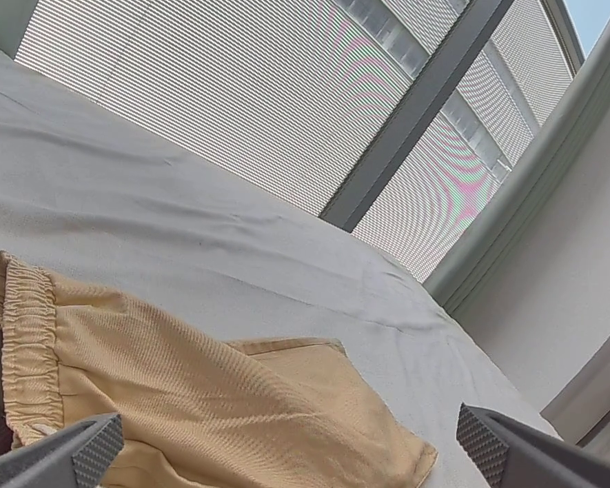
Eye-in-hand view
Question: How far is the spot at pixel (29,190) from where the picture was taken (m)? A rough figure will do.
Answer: It's about 0.36 m away.

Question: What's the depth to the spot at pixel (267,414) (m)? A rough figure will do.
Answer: I'd say 0.24 m.

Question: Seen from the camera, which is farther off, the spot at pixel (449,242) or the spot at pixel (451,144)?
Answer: The spot at pixel (449,242), it's more distant.

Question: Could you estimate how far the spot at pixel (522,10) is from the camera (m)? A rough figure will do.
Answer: I'd say 1.38 m.

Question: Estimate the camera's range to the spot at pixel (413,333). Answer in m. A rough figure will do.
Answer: 0.87 m or so.

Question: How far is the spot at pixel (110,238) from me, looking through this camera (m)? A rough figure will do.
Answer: Somewhere near 0.40 m.

